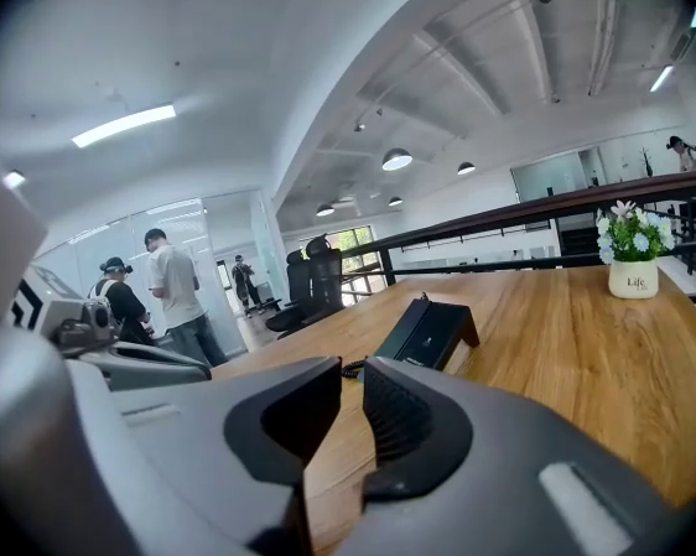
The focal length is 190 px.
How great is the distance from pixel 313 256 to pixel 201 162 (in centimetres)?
247.7

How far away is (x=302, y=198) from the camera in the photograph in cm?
481.2

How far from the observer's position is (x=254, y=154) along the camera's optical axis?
2.49 m

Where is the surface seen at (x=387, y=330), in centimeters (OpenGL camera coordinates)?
(10.8, -14.6, -50.6)

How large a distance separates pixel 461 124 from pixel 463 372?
5428 millimetres

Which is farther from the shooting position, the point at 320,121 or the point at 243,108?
the point at 243,108

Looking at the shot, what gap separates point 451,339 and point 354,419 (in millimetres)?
192

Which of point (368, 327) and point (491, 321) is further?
point (368, 327)

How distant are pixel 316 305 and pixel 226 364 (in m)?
1.16

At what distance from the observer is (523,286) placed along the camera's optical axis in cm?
43.0

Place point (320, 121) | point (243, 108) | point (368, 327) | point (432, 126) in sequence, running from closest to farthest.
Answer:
1. point (368, 327)
2. point (320, 121)
3. point (243, 108)
4. point (432, 126)

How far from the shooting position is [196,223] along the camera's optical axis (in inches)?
88.67

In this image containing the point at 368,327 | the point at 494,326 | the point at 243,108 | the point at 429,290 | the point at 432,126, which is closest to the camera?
the point at 494,326

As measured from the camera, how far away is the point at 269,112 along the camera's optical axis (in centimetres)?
197.9

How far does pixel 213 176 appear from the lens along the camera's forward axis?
2.25 meters

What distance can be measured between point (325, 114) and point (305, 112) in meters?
0.32

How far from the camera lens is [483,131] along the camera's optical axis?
3.17 metres

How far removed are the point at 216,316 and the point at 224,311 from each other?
5.76 inches

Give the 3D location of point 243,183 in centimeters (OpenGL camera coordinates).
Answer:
(-163.9, 145.1, -250.4)

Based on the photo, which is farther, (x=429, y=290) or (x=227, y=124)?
(x=227, y=124)

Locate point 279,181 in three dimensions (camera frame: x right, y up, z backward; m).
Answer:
(-0.993, 1.377, -2.406)

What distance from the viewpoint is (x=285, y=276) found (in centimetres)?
300.8

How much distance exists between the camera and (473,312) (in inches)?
16.66
